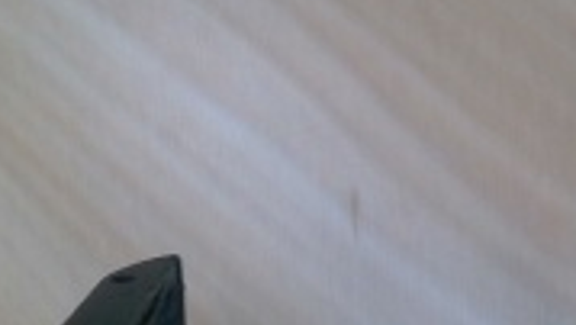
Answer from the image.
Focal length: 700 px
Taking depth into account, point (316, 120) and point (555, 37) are 6.7 centimetres apart.
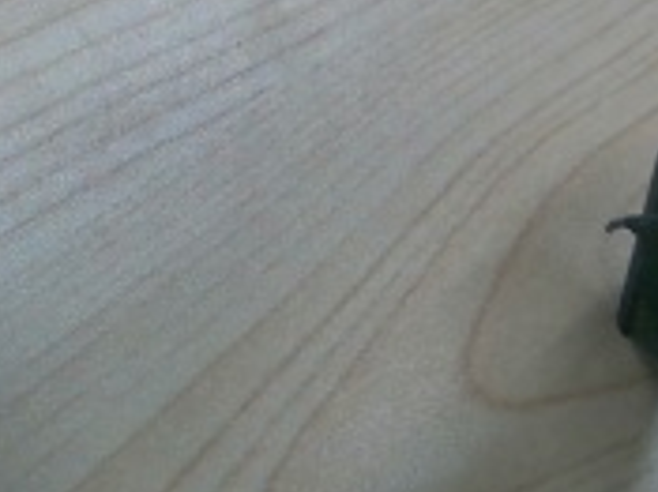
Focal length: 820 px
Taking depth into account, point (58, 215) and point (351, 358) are 4.0 centimetres apart.
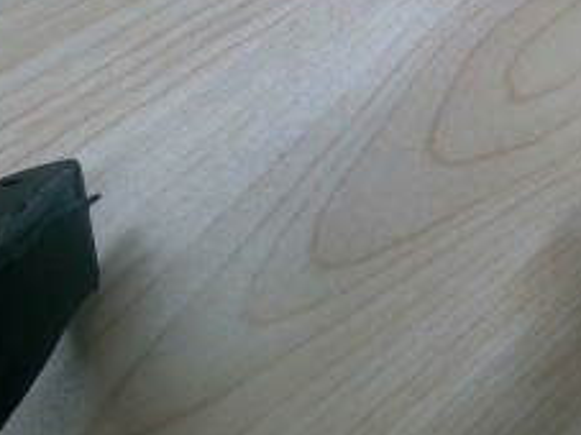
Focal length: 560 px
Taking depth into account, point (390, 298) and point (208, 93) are 5.4 centimetres apart.
